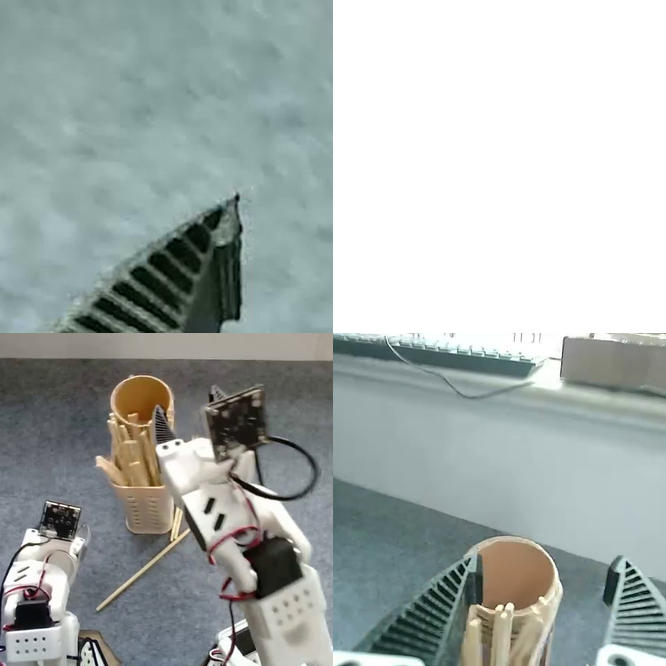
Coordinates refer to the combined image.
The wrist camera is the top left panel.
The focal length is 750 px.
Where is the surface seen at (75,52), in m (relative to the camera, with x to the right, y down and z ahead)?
(-0.029, -0.037, 0.246)

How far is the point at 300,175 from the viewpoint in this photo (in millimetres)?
197

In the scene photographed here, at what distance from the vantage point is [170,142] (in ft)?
0.715

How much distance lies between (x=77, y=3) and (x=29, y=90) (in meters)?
0.033

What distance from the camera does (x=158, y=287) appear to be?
111 mm

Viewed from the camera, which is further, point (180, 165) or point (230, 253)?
point (180, 165)

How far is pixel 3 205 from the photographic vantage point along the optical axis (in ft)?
0.770

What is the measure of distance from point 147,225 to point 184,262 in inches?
3.66

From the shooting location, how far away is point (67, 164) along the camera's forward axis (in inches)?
9.08

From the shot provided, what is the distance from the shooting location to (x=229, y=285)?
0.411 feet

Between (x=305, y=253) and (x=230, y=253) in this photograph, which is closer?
(x=230, y=253)

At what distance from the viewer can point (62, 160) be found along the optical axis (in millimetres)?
232

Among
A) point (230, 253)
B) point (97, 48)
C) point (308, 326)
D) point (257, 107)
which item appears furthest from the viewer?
point (97, 48)

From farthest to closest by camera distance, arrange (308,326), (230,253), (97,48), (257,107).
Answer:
(97,48) > (257,107) > (308,326) > (230,253)

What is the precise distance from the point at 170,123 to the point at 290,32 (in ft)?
0.144

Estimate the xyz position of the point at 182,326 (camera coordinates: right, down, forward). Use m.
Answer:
(0.002, 0.022, 0.104)

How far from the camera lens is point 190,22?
231 millimetres

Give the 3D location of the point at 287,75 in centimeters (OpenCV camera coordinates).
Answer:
(3.4, -2.6, 20.9)

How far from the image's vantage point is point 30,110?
0.245 meters

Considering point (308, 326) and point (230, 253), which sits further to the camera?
point (308, 326)

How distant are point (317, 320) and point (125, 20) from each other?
11.5 cm

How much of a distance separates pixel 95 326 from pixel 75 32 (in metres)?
0.162
